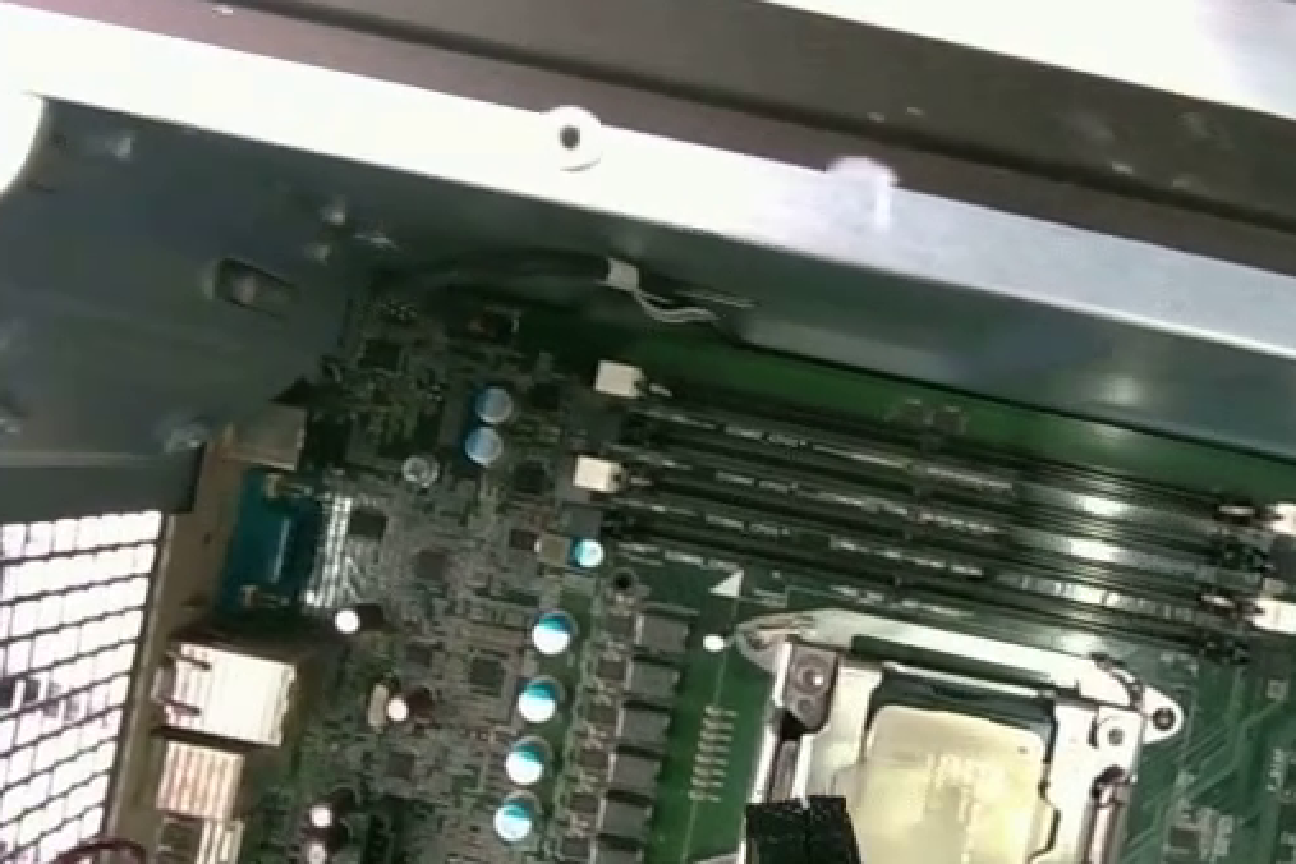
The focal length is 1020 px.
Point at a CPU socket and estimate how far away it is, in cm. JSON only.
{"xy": [980, 757], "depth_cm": 22.1}
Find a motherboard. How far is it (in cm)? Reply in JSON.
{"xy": [622, 578], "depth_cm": 22.6}
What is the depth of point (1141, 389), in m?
0.182
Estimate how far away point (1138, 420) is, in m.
0.215
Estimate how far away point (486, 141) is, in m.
0.079
